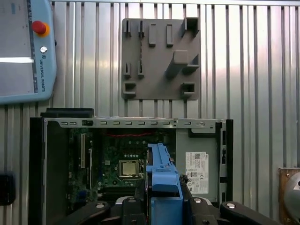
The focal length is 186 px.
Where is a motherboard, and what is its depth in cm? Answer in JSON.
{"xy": [124, 164], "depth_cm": 47.3}
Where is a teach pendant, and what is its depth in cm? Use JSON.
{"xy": [23, 47], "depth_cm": 45.7}
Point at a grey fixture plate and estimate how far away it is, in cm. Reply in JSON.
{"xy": [159, 61], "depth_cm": 49.2}
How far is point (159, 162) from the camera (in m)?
0.18
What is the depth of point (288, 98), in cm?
51.2
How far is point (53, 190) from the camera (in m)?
0.36
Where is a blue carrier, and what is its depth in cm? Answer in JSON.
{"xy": [161, 164], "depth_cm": 17.3}
